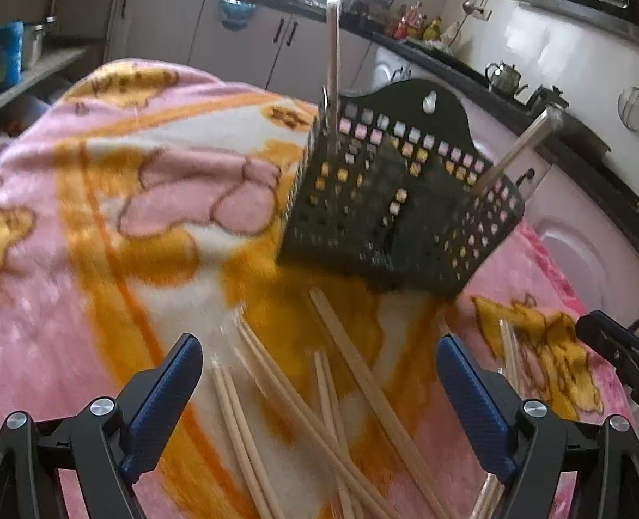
I need to know if the spot at pixel (479, 179) is closer than 0.2 m to the camera.
no

What's the camera's distance to the blanket-covered counter at (45, 287)? (in meters)
around 0.161 m

whats closer to the camera the spot at pixel (510, 77) or the holder at (399, 211)
the holder at (399, 211)

Quick check: how far is the blanket-covered counter at (45, 287) from the holder at (399, 211)? (in meters)
around 0.252 m

Work out how far the spot at pixel (513, 317) is from the spot at pixel (400, 49). (in meters)
around 1.199 m

Which is closest to the camera between the spot at pixel (93, 137) and the spot at pixel (400, 49)?
the spot at pixel (93, 137)

Depth check: is the spot at pixel (184, 9) in front of the spot at pixel (153, 261) from the camera's point of view?
no

